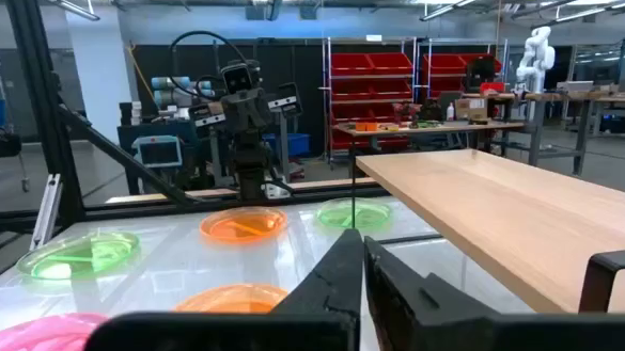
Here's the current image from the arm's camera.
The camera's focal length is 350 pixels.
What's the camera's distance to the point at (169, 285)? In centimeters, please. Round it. Around 46 centimeters.
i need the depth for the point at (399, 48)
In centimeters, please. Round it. The camera is 439 centimeters from the point at (399, 48).
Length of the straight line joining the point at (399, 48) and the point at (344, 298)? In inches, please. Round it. I get 187 inches.
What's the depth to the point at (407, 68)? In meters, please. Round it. 4.21 meters, roughly.
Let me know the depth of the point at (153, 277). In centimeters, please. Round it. It's about 48 centimeters away.
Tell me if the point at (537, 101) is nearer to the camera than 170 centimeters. no
